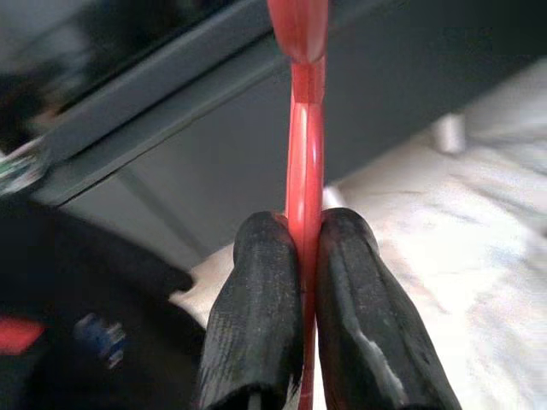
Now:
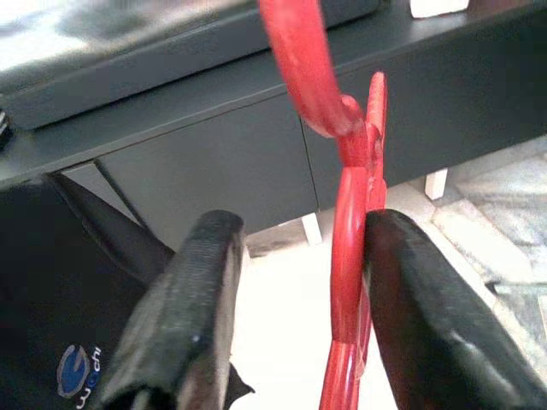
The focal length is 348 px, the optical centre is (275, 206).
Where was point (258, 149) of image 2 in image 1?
[264, 130]
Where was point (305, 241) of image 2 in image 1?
hidden
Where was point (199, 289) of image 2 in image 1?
on the gripper
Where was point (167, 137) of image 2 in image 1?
[180, 133]
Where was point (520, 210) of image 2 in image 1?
[542, 142]
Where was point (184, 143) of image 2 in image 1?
[196, 137]
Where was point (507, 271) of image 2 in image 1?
[539, 202]
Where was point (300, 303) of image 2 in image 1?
hidden
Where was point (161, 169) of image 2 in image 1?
[182, 165]
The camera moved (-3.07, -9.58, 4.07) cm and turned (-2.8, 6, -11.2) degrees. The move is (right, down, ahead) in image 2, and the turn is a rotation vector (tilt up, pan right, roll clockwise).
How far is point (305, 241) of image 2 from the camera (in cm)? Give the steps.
In image 1: hidden, so can't triangulate
Depth by eye ≈ 106.9 cm
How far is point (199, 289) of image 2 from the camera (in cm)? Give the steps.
In image 1: it moves with the camera, so can't triangulate
Depth by eye ≈ 6.1 cm
